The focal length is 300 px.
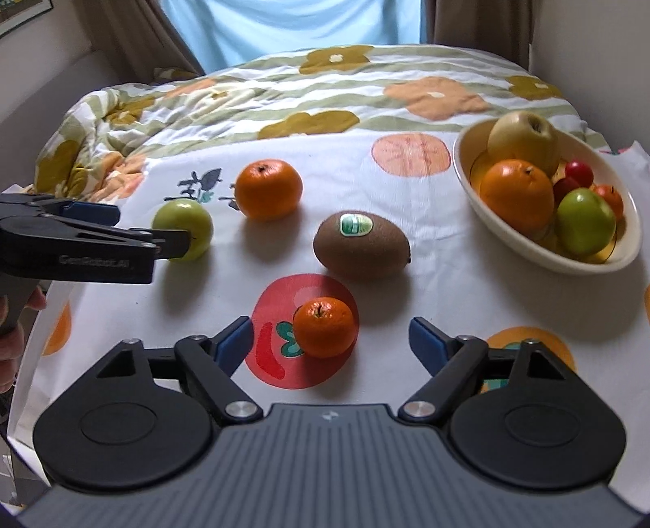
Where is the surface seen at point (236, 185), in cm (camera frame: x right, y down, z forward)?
(-7.6, -5.3, 24.0)

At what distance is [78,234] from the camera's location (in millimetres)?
105

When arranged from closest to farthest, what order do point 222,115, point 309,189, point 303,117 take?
point 309,189 < point 303,117 < point 222,115

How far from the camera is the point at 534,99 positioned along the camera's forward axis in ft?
2.178

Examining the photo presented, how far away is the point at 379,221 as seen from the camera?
0.196 metres

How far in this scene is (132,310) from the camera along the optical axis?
0.719ft

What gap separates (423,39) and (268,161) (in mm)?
1410

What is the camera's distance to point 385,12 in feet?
3.663

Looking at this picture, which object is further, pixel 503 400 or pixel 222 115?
pixel 222 115

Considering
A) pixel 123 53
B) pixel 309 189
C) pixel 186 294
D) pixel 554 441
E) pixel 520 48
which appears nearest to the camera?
pixel 554 441

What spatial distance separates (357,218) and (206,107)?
0.914 meters

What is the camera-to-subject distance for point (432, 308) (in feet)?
0.619

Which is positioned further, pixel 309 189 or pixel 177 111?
pixel 177 111

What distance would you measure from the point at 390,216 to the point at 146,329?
0.719 ft

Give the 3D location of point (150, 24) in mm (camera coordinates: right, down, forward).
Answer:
(-905, -1149, 1014)

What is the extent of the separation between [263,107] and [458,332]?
85.0cm

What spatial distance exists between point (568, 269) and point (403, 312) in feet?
0.394

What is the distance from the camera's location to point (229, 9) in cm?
109.8

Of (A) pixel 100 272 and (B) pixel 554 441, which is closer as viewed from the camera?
(B) pixel 554 441

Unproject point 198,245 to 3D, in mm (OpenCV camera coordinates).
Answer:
(-103, -3, 226)

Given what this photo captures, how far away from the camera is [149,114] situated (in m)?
0.897

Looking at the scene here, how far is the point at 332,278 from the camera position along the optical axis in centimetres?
21.4

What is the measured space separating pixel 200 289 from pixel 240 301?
0.039 m
